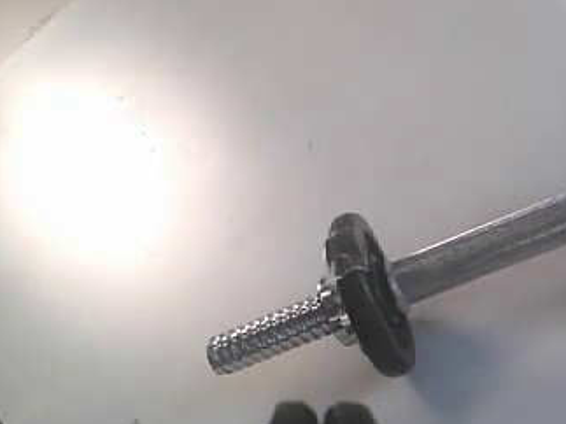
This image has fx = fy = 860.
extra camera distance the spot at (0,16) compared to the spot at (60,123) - 333 mm.
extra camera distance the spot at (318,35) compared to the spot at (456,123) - 177 mm.
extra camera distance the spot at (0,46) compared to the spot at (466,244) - 706 mm.
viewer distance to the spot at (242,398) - 539 mm.
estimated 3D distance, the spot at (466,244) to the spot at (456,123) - 172 mm.
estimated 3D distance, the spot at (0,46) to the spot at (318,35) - 561 mm.
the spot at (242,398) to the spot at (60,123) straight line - 490 mm.
